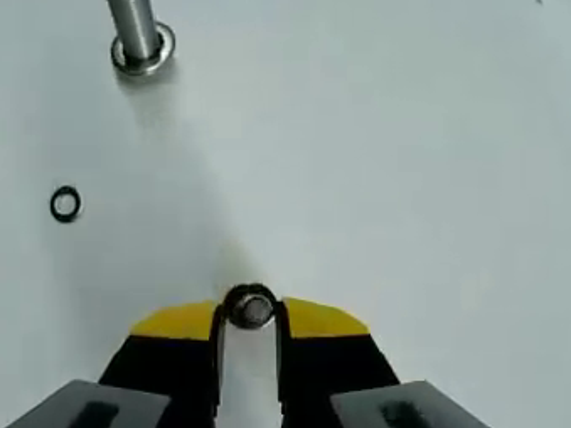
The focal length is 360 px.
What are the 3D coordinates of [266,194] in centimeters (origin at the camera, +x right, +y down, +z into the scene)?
(-0.9, -0.9, 17.2)

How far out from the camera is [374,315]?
0.17 meters

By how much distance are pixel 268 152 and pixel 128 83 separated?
8.7cm

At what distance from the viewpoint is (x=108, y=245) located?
153 mm

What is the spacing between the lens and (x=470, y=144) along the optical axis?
201mm

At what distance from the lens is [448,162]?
0.20 metres

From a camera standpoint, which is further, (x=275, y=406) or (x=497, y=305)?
(x=497, y=305)

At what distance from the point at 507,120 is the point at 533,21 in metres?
0.16

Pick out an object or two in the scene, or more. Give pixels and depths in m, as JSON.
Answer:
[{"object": "washer", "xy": [64, 203], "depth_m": 0.153}, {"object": "white table", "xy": [428, 78], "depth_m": 0.208}, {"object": "stud", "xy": [128, 24], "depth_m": 0.135}]

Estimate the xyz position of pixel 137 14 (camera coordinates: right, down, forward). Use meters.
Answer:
(-0.065, -0.088, 0.130)

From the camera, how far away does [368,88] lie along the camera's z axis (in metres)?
0.20

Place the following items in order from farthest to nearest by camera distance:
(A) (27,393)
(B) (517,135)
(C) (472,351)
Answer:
1. (B) (517,135)
2. (C) (472,351)
3. (A) (27,393)

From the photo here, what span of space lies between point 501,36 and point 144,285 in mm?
319

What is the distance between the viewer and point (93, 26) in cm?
17.7

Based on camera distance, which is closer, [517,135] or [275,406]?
[275,406]

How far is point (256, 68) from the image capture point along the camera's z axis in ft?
0.61

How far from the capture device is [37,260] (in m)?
0.14

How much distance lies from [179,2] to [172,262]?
0.16 m
